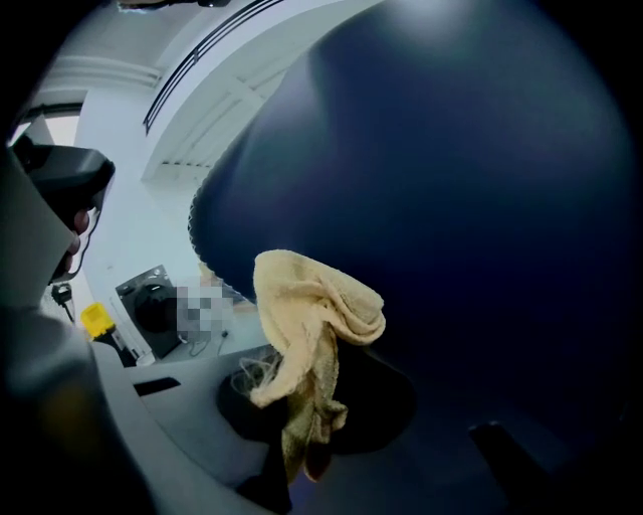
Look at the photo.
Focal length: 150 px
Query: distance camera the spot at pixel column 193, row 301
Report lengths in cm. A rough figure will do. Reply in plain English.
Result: The distance from the camera to the spot at pixel column 193, row 301 is 125 cm.
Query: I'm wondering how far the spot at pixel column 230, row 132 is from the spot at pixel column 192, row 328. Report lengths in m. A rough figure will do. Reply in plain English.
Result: The distance from the spot at pixel column 192, row 328 to the spot at pixel column 230, row 132 is 2.91 m.
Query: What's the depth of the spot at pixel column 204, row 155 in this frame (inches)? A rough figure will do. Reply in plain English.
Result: From the lens, the spot at pixel column 204, row 155 is about 81 in away.
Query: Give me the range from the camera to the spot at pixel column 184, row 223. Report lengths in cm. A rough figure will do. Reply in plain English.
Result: The camera sees the spot at pixel column 184, row 223 at a depth of 208 cm.
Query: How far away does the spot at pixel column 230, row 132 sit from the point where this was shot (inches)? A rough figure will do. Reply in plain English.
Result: From the viewpoint of this photo, the spot at pixel column 230, row 132 is 73 in away.
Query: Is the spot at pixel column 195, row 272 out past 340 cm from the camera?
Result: No
